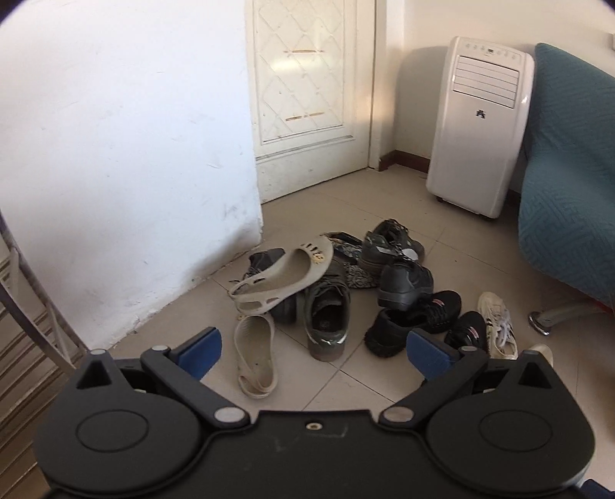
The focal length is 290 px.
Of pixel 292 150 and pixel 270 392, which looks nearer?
pixel 270 392

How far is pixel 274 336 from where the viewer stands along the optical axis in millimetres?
633

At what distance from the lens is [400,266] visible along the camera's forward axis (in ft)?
1.862

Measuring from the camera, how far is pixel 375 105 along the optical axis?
1181mm

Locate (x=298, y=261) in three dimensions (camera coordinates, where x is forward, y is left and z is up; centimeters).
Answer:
(62.3, 3.7, 0.6)

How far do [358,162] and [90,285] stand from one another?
1221 mm

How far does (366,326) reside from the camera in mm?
654

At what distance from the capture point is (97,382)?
65 mm

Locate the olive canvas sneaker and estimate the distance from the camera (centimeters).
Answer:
(326, 318), 58.8 centimeters

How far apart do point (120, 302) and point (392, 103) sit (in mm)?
1383

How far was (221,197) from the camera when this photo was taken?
70.3cm

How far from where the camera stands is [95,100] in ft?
1.126

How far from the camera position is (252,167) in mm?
740

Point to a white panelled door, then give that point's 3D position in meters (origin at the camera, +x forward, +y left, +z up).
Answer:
[311, 85], at (0.937, 0.013, 0.681)

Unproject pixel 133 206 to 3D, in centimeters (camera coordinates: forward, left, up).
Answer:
(51.6, 38.9, 12.4)

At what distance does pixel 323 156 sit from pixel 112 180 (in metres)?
0.902

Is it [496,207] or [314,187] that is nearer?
[496,207]

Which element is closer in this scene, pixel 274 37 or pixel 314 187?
pixel 274 37

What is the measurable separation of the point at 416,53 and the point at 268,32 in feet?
2.454
